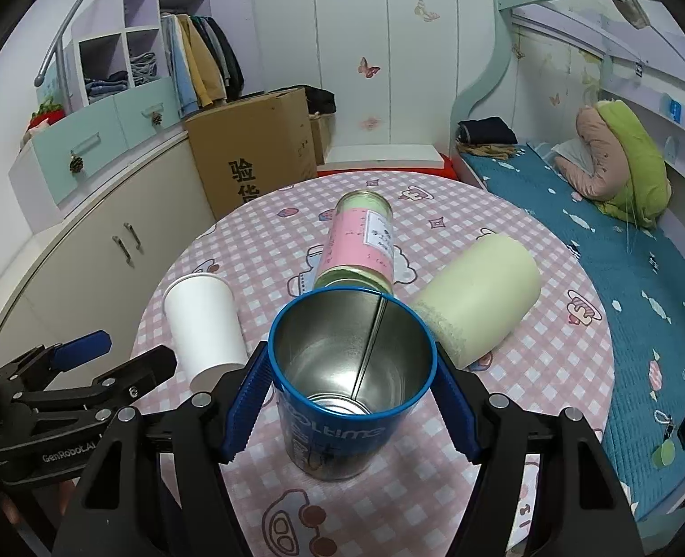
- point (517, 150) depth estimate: 51.1 in.
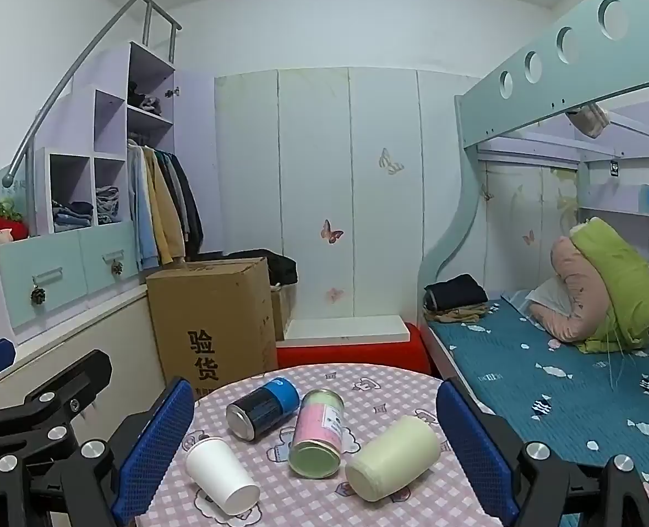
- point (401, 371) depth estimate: 25.8 in.
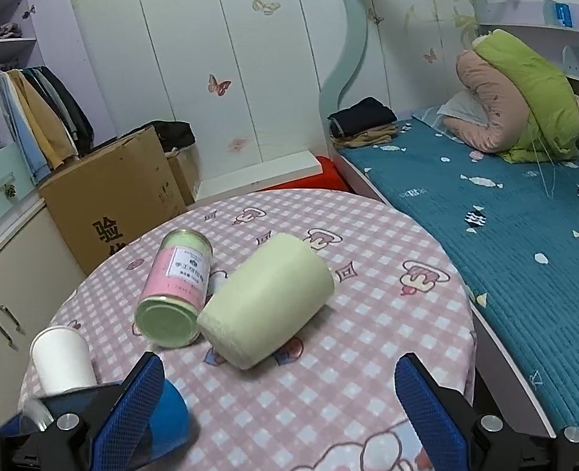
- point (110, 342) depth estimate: 12.8 in.
